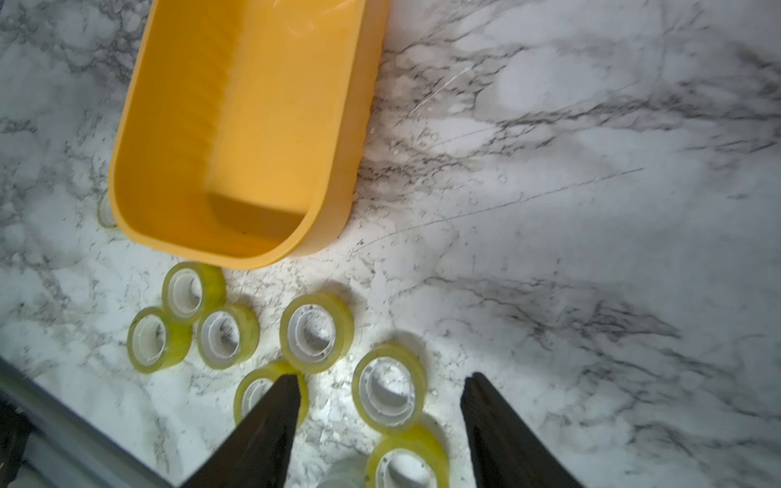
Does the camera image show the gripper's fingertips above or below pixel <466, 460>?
above

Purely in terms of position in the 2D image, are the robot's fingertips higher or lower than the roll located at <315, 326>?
lower

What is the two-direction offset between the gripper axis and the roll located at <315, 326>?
left by 5.0 cm, then down by 5.7 cm

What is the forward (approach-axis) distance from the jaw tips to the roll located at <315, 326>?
9.1 cm

